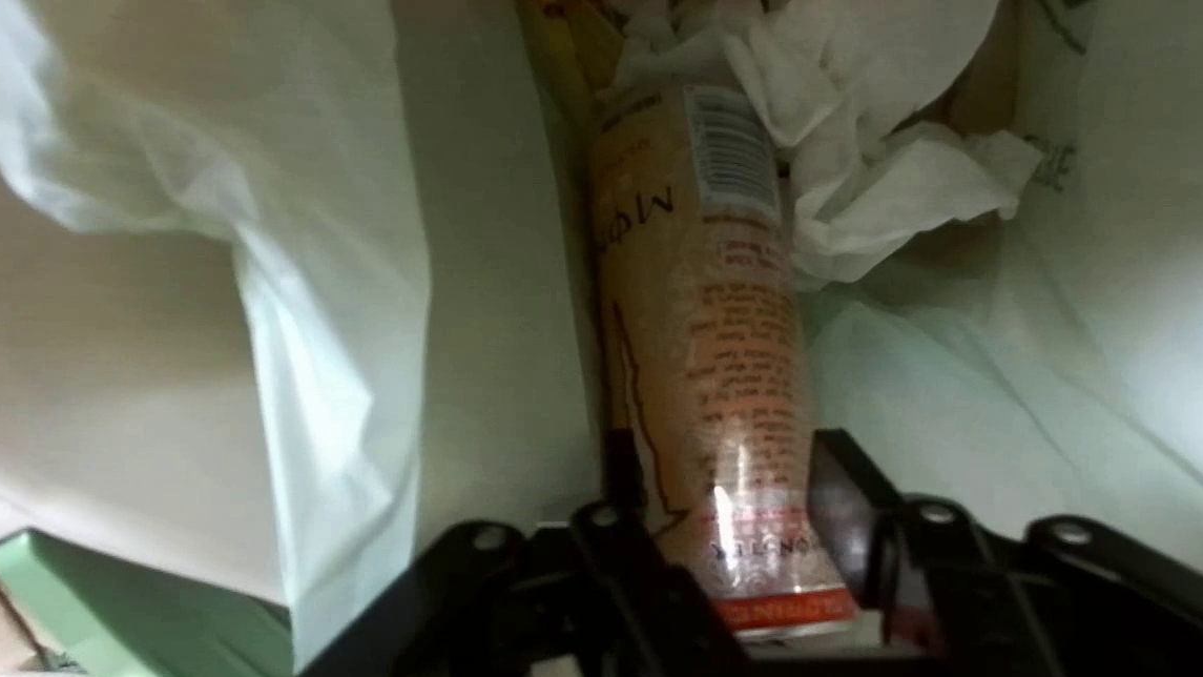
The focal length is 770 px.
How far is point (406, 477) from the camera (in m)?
0.112
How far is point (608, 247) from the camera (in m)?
0.168
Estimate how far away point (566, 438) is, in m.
0.138
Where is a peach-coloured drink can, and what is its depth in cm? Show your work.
Pixel: (709, 347)
Edge pixels: (605, 382), (803, 346)
Size in pixels = sqrt((803 - 605)^2 + (382 - 346)^2) = 201 px
Physical size: about 4.1 cm
Distance from the camera = focal length * physical size / size in pixels = 770 * 4.1 / 201 = 15.7 cm
